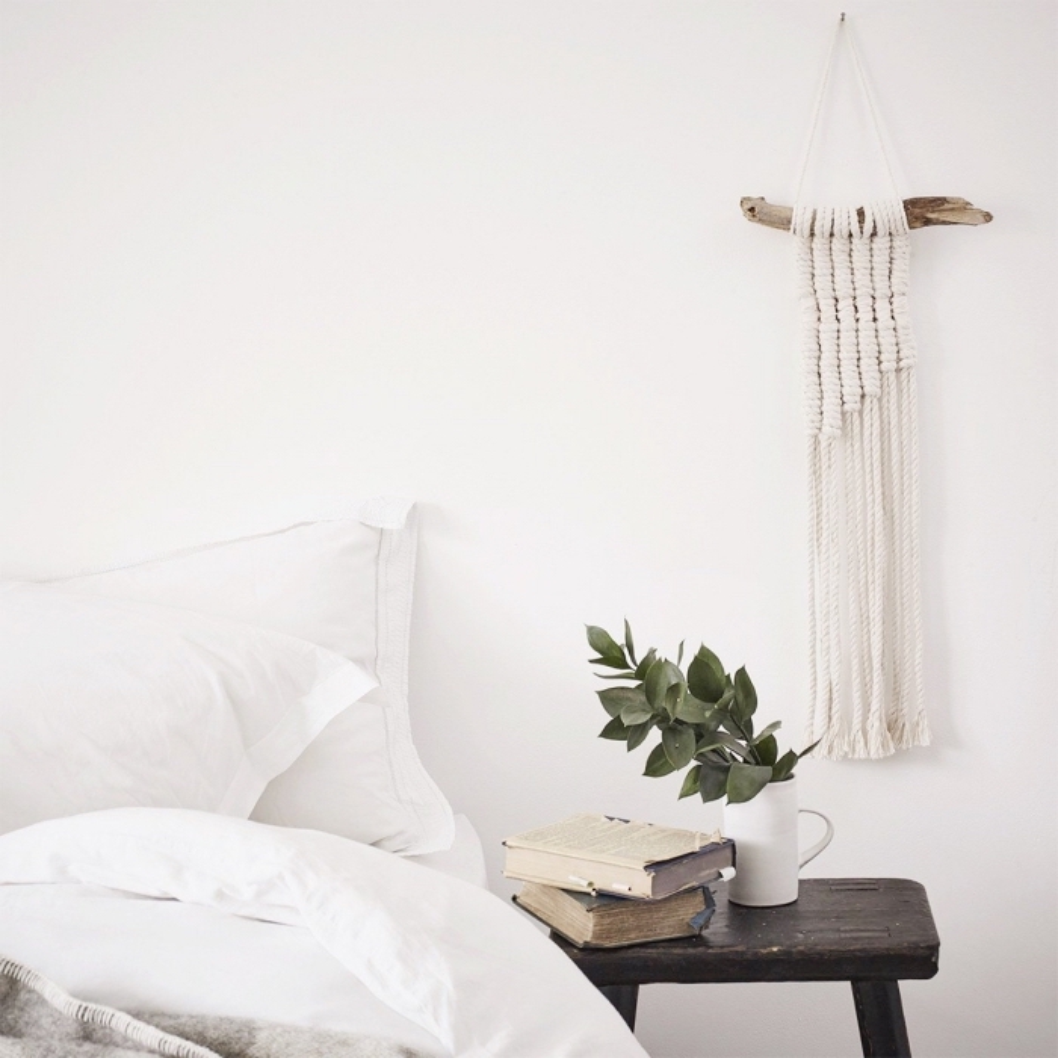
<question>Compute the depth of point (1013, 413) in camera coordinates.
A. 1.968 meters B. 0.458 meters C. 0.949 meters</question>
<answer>A.</answer>
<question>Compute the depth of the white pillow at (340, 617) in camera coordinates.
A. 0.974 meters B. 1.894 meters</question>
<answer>B.</answer>
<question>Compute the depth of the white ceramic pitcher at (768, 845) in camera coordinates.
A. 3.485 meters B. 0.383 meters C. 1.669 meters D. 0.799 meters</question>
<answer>C.</answer>
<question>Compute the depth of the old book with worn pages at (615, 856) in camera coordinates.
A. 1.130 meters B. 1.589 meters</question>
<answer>B.</answer>
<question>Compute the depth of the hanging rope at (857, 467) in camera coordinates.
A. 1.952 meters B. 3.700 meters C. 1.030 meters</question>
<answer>A.</answer>
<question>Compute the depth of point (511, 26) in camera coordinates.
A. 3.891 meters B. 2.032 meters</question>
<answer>B.</answer>
